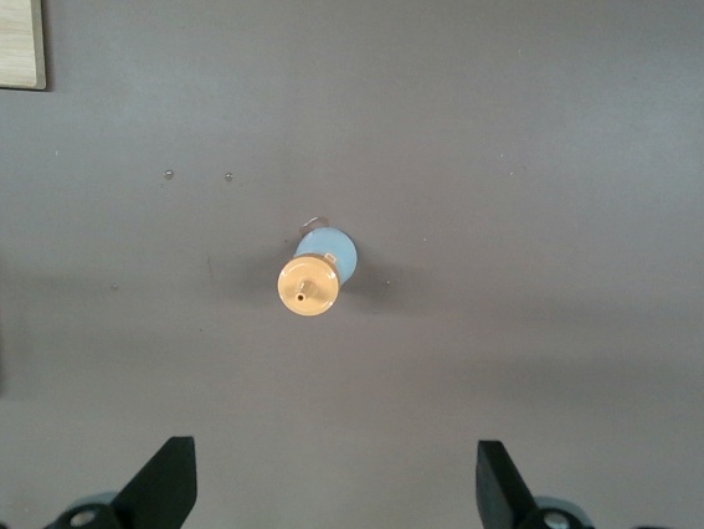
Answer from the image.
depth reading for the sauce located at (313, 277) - 41.4 centimeters
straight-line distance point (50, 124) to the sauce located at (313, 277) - 38.5 centimeters
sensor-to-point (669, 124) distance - 52.3 centimeters
